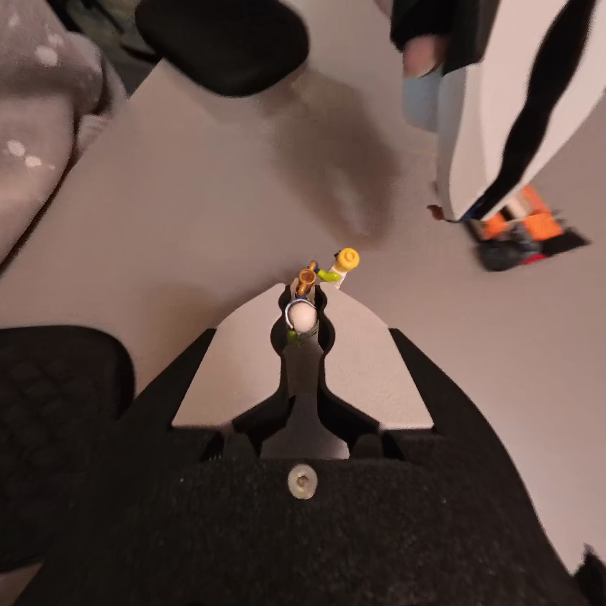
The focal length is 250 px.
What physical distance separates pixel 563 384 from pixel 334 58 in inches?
13.59

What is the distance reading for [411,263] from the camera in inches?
7.50

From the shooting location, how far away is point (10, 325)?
7.00 inches

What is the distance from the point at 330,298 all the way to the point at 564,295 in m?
0.188

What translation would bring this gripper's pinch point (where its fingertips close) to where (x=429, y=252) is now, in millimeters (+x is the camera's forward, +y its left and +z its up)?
(49, -96, 30)

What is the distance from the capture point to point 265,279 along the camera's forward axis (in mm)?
188

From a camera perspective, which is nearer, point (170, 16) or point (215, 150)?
point (215, 150)

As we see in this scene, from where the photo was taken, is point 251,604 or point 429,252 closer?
point 251,604

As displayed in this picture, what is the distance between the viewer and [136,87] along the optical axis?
951mm

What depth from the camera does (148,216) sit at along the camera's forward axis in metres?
0.205

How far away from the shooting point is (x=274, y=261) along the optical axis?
0.630 feet

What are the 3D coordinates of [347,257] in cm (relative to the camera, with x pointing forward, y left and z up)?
(11.7, -2.0, 2.1)

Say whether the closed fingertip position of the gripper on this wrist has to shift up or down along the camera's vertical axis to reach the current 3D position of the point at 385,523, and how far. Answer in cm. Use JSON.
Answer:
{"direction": "down", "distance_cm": 4.7}

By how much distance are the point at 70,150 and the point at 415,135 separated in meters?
0.300

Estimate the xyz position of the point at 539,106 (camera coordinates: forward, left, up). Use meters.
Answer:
(0.100, -0.093, 0.077)

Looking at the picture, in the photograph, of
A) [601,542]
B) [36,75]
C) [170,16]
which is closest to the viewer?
[601,542]

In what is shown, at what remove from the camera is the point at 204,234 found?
0.654ft

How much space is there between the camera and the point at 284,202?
20.8 cm

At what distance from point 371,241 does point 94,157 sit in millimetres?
250

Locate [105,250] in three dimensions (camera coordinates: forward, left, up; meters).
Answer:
(0.195, 0.152, 0.041)

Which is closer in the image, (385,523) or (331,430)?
(385,523)

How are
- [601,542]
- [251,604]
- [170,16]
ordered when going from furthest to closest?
[170,16] > [601,542] > [251,604]

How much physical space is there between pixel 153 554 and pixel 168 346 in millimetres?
149

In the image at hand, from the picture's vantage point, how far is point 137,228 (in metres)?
0.201

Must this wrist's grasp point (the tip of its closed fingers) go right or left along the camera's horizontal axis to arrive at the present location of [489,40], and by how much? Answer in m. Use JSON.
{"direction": "right", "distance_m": 0.058}

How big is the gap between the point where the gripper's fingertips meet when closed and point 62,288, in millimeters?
181

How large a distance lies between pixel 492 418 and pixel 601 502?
67 millimetres
